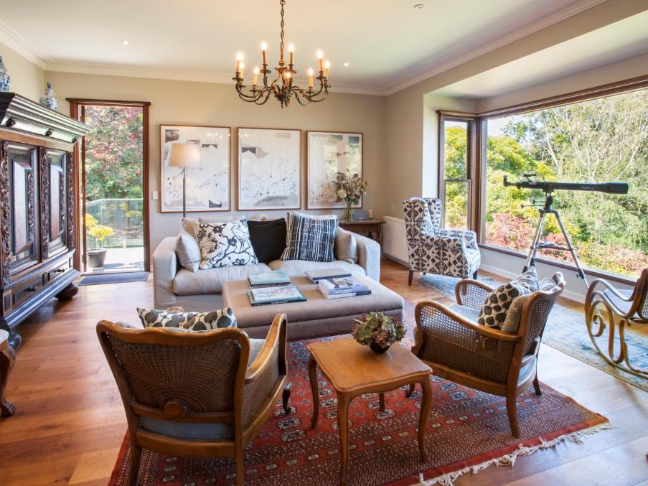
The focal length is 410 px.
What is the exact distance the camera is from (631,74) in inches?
152

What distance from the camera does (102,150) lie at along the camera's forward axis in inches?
218

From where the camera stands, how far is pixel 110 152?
556 cm

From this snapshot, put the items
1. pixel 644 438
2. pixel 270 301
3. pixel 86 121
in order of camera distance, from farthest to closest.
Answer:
pixel 86 121
pixel 270 301
pixel 644 438

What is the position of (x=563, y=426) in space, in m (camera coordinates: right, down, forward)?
(1.24, 0.95, 2.12)

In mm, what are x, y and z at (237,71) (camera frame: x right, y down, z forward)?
(-600, -1194, 2854)

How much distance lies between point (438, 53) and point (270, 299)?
12.0 feet

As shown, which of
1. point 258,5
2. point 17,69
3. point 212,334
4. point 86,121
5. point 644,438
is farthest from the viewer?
point 86,121

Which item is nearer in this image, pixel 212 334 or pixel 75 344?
pixel 212 334

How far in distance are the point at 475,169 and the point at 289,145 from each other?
2733 mm

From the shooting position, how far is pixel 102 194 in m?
5.59

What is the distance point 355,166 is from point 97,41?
12.2 feet

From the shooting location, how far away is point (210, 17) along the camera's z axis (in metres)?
3.71

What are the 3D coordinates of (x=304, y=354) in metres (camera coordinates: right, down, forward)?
(-0.14, 0.81, 2.99)

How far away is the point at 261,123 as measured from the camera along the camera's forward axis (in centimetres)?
595

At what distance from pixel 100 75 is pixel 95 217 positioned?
1863 millimetres

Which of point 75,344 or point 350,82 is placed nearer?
point 75,344

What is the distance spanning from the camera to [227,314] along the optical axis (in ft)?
5.35

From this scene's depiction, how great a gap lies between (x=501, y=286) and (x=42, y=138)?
12.4 feet

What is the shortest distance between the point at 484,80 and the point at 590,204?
6.00ft

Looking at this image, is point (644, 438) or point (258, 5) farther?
point (258, 5)

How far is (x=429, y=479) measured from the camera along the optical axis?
174 cm

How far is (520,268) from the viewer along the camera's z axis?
5.20m
